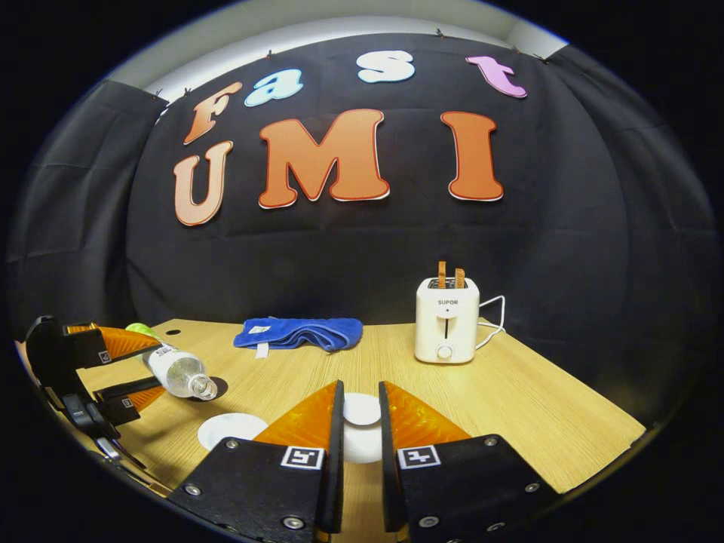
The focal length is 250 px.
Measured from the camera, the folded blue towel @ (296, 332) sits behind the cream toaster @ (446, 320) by 7 inches.
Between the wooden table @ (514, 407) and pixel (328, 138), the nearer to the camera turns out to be the wooden table @ (514, 407).
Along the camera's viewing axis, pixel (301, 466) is 2 inches out.
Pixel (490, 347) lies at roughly 21 inches from the camera.
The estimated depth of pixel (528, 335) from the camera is 26 inches.
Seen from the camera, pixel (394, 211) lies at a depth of 25 inches.
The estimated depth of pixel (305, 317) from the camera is 29 inches.
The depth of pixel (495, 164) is 22 inches.
